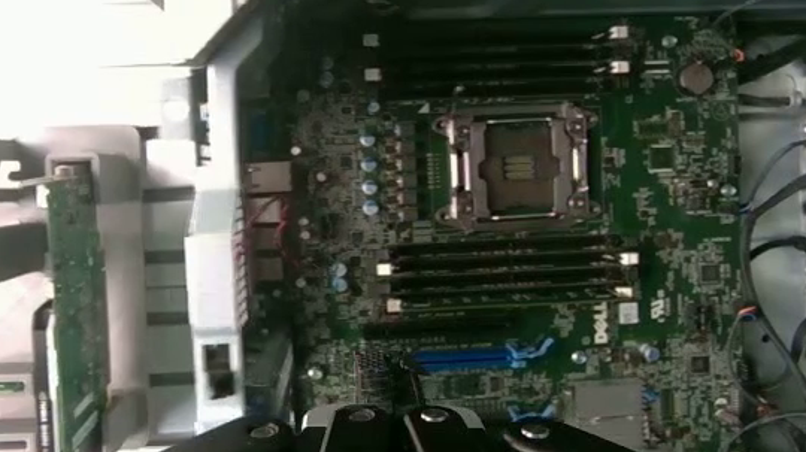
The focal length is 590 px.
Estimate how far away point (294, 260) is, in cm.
35.6
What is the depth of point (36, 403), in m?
0.301
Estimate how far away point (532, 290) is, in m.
0.362
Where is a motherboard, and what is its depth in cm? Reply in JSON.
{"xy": [505, 227], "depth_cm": 36.0}
